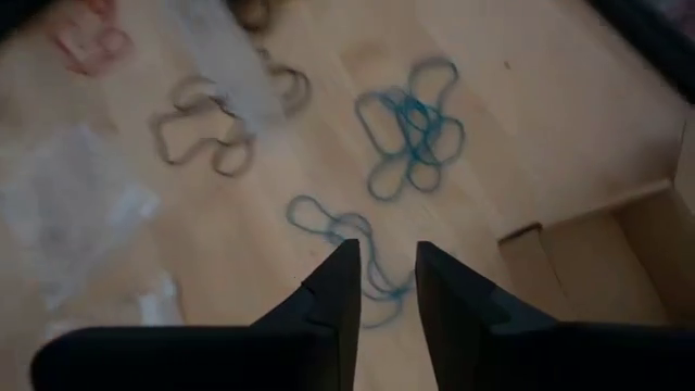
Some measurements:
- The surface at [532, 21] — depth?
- 32.3 cm
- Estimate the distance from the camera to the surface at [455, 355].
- 7.1 cm
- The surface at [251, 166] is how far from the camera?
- 35.3 cm
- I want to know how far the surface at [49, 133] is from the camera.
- 42.8 cm
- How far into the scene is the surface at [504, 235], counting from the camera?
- 28.5 cm
